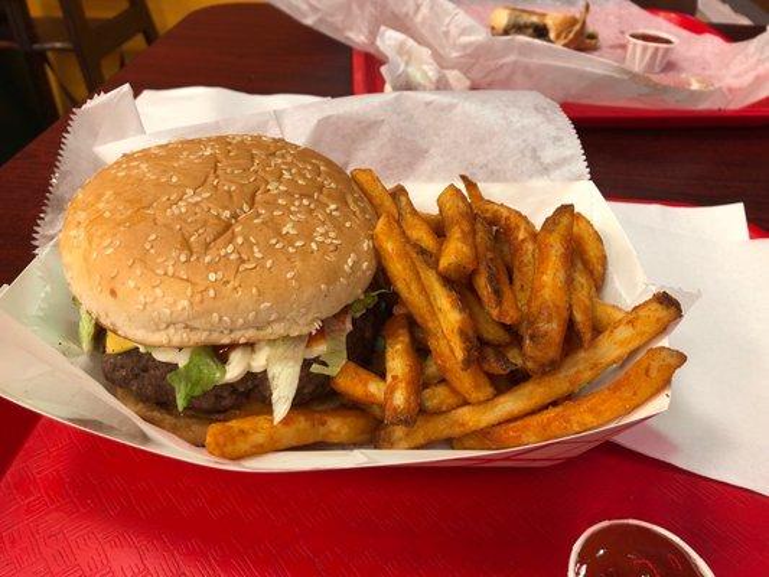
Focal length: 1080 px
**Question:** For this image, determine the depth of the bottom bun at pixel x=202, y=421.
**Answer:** 39.3 centimetres.

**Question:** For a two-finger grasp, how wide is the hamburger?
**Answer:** 11.1 centimetres.

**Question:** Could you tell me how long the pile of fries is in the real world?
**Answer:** 17.0 centimetres.

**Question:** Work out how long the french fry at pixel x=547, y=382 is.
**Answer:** 11.5 centimetres.

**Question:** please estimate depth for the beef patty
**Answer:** 38.9 centimetres.

